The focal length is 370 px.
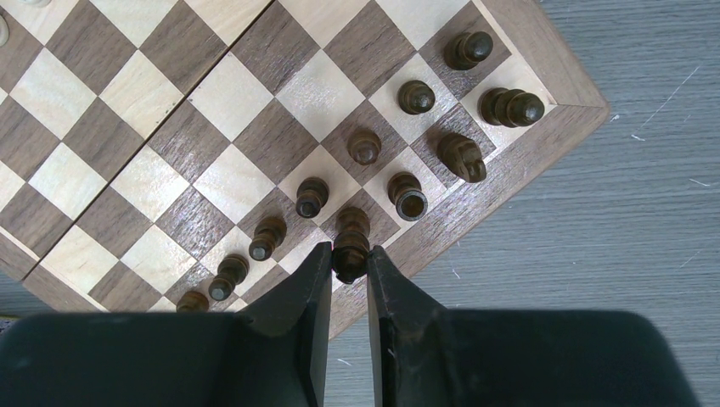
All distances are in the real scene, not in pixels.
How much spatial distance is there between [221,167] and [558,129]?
0.537 feet

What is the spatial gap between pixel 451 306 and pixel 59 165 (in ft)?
0.753

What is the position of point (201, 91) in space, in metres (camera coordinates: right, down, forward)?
(-0.071, -0.054, 0.170)

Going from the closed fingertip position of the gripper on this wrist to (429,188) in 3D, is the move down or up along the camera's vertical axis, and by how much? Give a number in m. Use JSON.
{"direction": "up", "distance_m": 0.028}

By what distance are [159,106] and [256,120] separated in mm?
46

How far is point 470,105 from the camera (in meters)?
0.171

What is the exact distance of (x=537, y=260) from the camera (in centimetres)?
22.1

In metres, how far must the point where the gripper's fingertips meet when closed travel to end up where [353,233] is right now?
0.010

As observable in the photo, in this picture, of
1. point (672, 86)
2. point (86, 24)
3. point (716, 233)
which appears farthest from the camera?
point (716, 233)

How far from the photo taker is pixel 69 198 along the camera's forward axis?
0.185 m

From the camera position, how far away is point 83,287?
201mm

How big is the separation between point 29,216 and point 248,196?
0.116 metres

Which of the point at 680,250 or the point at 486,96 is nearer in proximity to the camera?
the point at 486,96

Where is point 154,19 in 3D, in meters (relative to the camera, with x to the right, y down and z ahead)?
(-0.089, -0.084, 0.161)

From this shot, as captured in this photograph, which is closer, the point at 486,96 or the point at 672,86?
the point at 486,96

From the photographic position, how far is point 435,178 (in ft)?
0.595

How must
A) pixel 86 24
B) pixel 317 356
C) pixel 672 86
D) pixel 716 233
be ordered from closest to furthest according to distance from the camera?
pixel 317 356 → pixel 86 24 → pixel 672 86 → pixel 716 233

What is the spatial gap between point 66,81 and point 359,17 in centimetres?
13.8

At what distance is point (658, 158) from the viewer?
20.2 centimetres

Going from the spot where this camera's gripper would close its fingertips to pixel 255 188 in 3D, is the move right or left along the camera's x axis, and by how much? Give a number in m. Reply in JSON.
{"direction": "left", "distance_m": 0.047}

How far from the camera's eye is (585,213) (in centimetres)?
21.2

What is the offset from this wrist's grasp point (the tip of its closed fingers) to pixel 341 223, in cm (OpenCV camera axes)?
(-0.4, -1.0, 3.1)

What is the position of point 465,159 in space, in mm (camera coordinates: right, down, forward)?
(43, -19, 143)

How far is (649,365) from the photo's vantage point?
3.0 cm

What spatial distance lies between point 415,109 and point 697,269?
8.40 inches

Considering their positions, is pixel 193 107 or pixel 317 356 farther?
pixel 193 107

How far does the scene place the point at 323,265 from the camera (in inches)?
4.52
